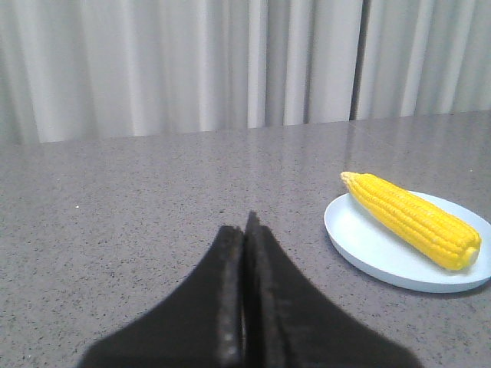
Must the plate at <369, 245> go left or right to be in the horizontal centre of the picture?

left

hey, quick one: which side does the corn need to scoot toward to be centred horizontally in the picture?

left

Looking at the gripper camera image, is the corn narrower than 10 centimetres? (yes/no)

yes

